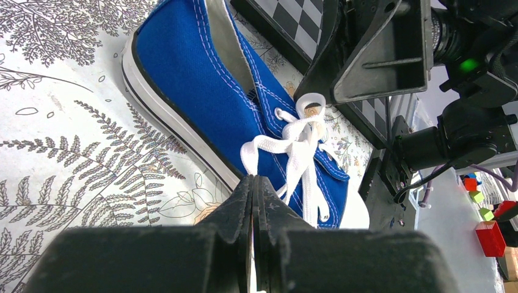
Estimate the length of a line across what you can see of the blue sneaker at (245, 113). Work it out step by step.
Real size ≈ 19.5 cm
Edge pixels: (147, 18), (343, 209)
Size in pixels = √((343 - 147)² + (209 - 18)²) = 274 px
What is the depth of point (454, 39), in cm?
24.0
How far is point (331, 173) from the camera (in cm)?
21.5
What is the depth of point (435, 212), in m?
0.494
